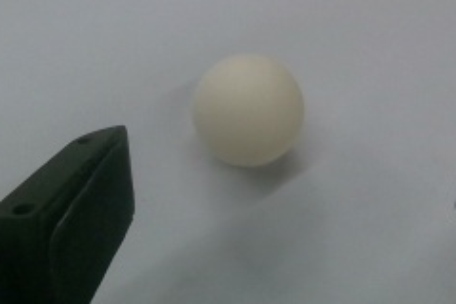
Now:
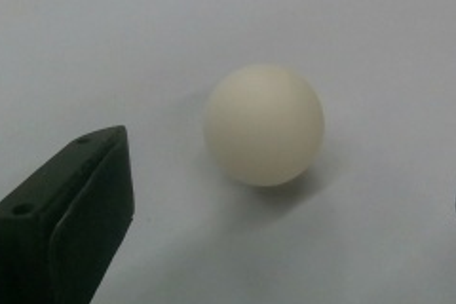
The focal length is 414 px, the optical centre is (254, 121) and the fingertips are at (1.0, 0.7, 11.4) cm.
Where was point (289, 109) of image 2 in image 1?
[271, 95]
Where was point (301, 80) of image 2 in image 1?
[282, 68]
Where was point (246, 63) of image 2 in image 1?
[234, 57]
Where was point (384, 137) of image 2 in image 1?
[369, 127]
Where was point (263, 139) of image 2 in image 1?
[247, 125]
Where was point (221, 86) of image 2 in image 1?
[208, 75]
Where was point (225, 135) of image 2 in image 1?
[212, 122]
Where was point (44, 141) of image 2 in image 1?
[45, 132]
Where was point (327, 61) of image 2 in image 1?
[312, 54]
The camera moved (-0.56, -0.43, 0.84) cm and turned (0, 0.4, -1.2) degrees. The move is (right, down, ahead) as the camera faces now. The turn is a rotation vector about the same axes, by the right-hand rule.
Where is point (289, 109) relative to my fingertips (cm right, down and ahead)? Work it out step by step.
In image 1: (271, 95)
Lens distortion: small
Without the rotation = (271, 95) rotated by (0, -0.4, 1.2) degrees = (269, 95)
Disparity in x = 269 - 289 = -20 px
Pixels from centre = 269 - 254 = 15 px
Depth = (focal length · move right - pixels from centre · move ahead) / disparity = (414 · (-0.56) - 15 · 0.84) / (-20) = (-231.84 - 12.6) / (-20) = -244.44 / (-20) = 12.2 cm
Right of the camera = (x - centre x) · depth / focal length = (289 - 254) · 12.2 / 414 = 1.0 cm
Down from the camera = (y - centre y) · depth / focal length = (109 - 121) · 12.2 / 414 = -0.4 cm
From the fingertips = (right, down, depth) - fingertips = (1.0, -0.4, 12.2) - (1.0, 0.7, 11.4) = (0.0, -1.1, 0.8) cm
Would closing now pinch that exact spot? maybe
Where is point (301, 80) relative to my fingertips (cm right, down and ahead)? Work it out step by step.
In image 1: (282, 68)
Lens distortion: small
Without the rotation = (282, 68) rotated by (0, -0.4, 1.2) degrees = (280, 69)
Disparity in x = 280 - 301 = -21 px
Pixels from centre = 280 - 254 = 26 px
Depth = (focal length · move right - pixels from centre · move ahead) / disparity = (414 · (-0.56) - 26 · 0.84) / (-21) = (-231.84 - 21.84) / (-21) = -253.68 / (-21) = 12.1 cm
Right of the camera = (x - centre x) · depth / focal length = (301 - 254) · 12.1 / 414 = 1.4 cm
Down from the camera = (y - centre y) · depth / focal length = (80 - 121) · 12.1 / 414 = -1.2 cm
From the fingertips = (right, down, depth) - fingertips = (1.4, -1.2, 12.1) - (1.0, 0.7, 11.4) = (0.4, -1.9, 0.7) cm
Would closing now pinch that exact spot? maybe
